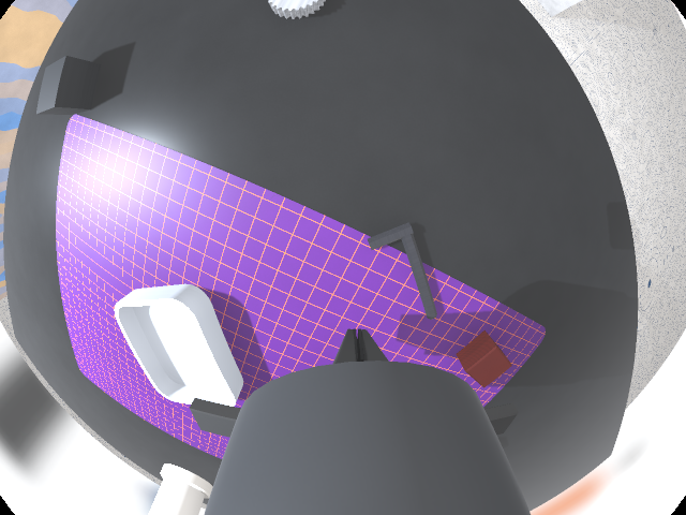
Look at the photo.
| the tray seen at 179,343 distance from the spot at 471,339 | 20 cm |
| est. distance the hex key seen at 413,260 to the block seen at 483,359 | 8 cm |
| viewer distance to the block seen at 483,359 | 13 cm |
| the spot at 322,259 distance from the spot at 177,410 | 21 cm |
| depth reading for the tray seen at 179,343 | 15 cm |
